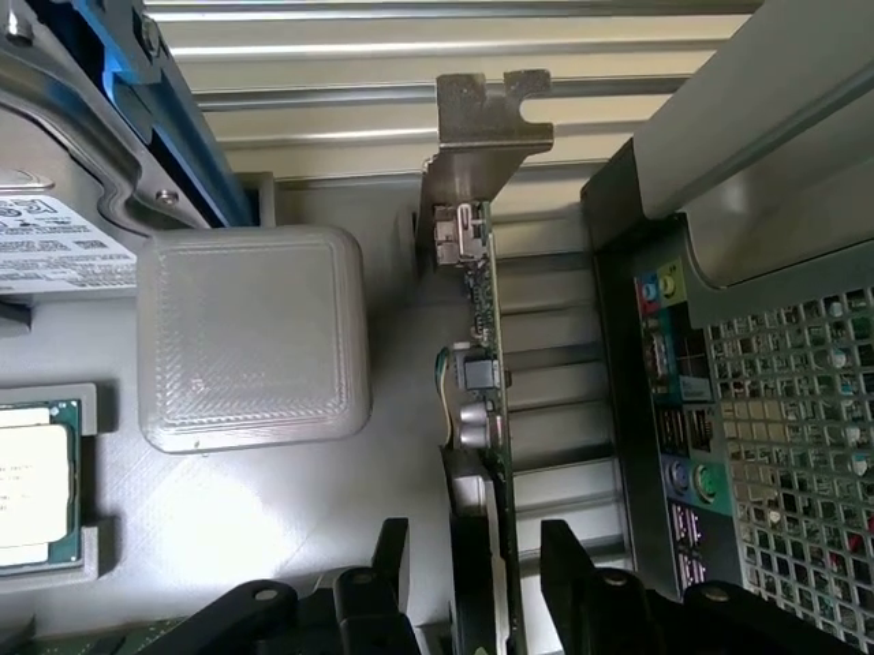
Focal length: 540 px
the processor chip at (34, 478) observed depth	17.0cm.
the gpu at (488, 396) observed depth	13.1cm.
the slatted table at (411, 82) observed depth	23.2cm.
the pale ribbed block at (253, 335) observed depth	6.5cm.
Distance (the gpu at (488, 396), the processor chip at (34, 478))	14.9cm.
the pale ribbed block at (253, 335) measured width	2.8cm.
